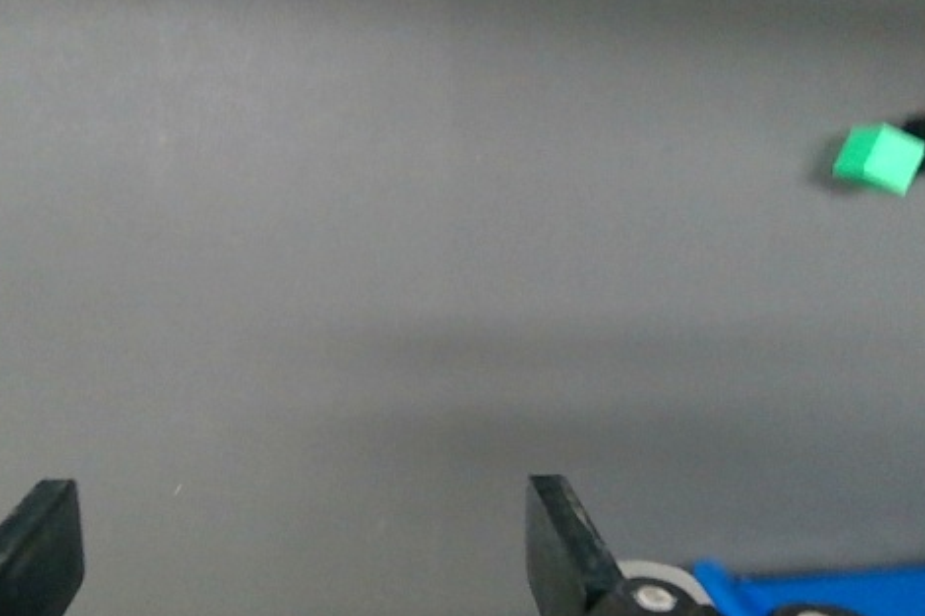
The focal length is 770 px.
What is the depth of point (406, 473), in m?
0.589
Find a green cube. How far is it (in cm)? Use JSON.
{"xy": [880, 154], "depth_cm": 53.2}
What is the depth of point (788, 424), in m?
0.588
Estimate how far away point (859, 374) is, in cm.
58.5
